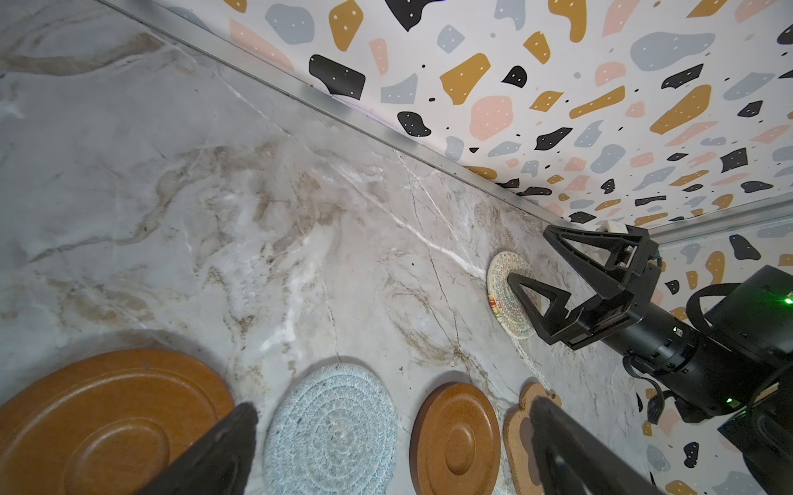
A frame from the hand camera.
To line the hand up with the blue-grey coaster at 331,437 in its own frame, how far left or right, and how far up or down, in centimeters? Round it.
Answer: Move 4 centimeters to the left and 11 centimeters down.
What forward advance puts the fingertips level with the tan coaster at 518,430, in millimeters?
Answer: 138 millimeters from the fingertips.
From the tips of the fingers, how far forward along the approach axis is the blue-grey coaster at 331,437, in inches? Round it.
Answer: Estimated 3 inches.
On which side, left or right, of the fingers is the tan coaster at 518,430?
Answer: Right for the tan coaster at 518,430.
